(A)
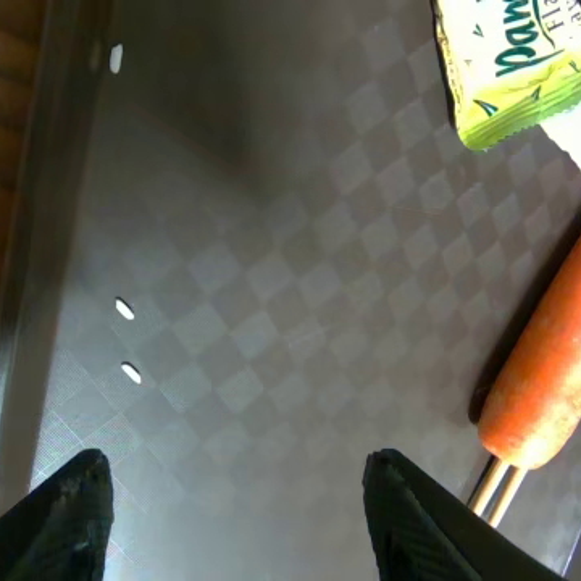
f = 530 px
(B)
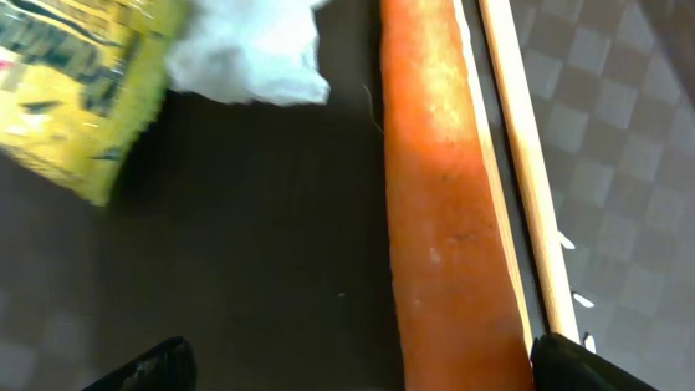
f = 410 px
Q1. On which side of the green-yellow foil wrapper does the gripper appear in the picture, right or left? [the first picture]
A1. left

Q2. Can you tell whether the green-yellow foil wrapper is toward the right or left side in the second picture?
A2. left

